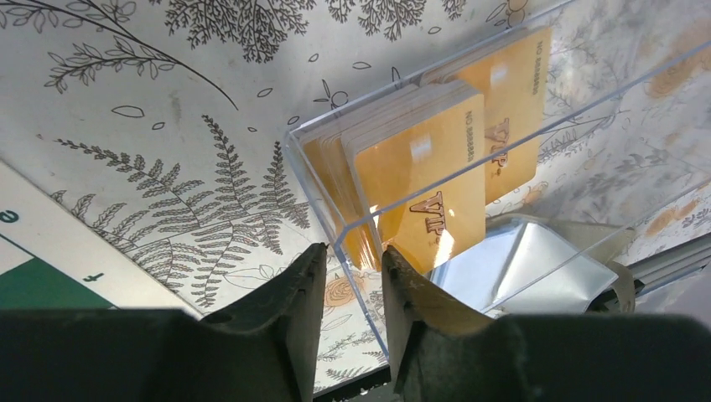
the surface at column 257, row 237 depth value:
7 inches
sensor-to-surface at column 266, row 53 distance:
5 inches
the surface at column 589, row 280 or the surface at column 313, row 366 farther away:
the surface at column 589, row 280
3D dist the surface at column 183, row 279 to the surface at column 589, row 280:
10 inches
